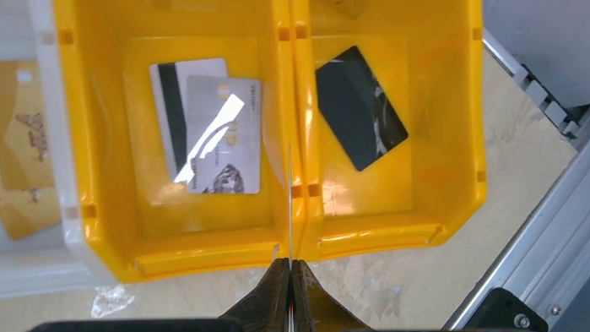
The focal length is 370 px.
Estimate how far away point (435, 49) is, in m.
0.260
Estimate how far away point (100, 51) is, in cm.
21.4
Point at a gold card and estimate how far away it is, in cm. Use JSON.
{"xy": [12, 92], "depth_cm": 24.7}
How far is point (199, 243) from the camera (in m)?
0.253
